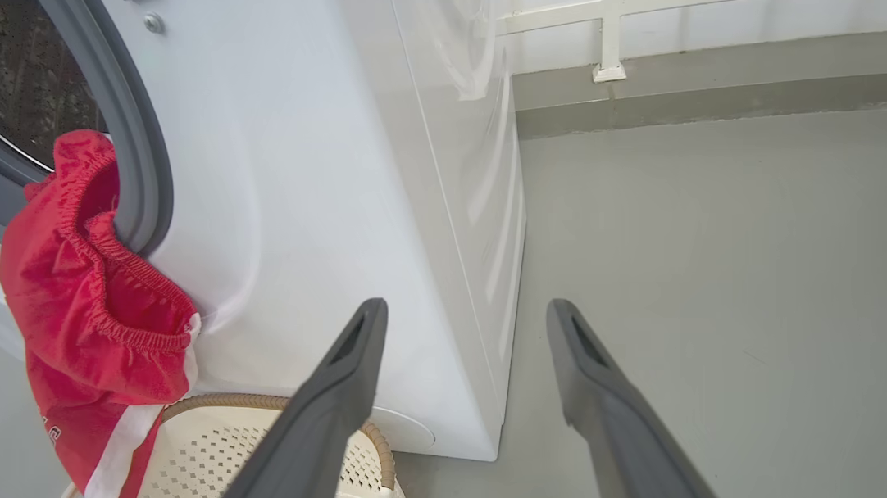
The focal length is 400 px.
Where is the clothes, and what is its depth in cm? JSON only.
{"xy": [85, 303], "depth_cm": 29.2}
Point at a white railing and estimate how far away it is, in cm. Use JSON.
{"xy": [610, 17], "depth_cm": 88.4}
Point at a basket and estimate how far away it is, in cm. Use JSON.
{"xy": [201, 458], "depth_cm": 42.3}
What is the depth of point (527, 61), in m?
1.013
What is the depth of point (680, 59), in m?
0.954
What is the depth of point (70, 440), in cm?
33.1
